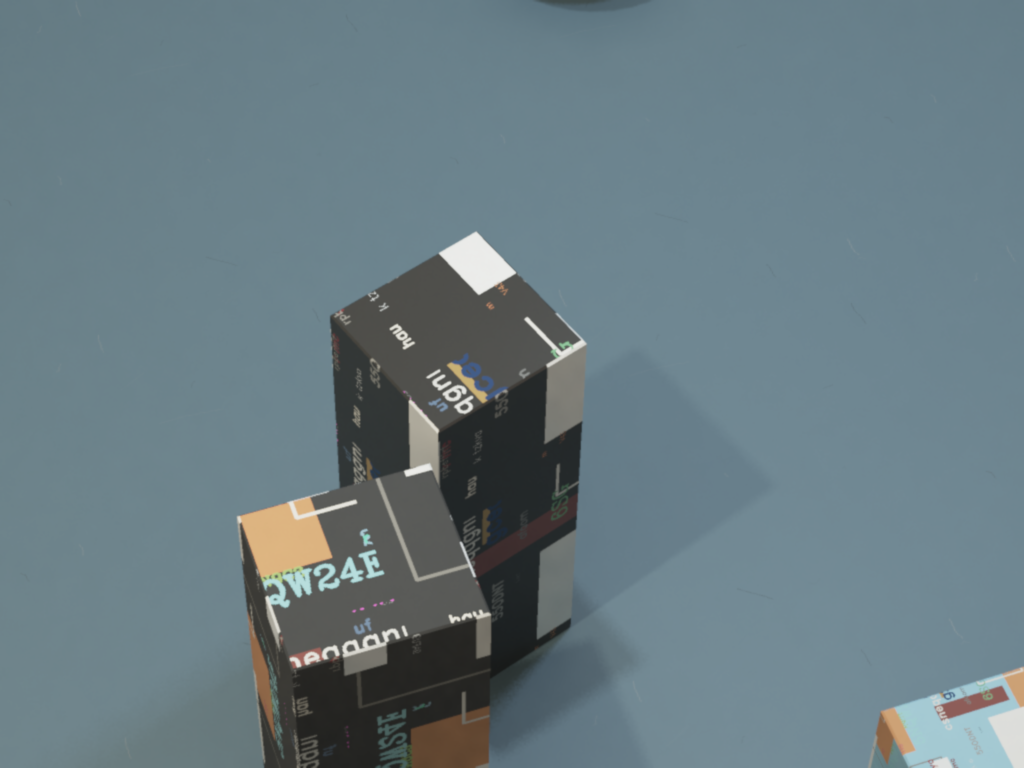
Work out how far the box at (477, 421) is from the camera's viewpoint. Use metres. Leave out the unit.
1.07

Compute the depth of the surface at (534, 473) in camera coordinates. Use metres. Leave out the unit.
1.13

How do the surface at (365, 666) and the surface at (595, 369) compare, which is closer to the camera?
surface at (365, 666)

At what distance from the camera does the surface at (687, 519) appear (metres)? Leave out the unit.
1.28

